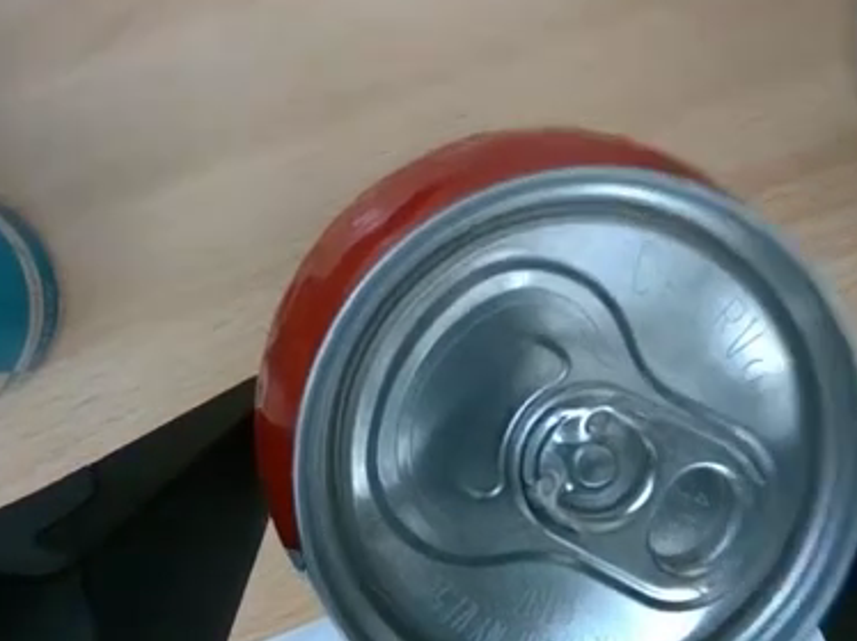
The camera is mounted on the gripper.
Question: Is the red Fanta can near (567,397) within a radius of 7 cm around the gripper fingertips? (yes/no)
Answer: Yes

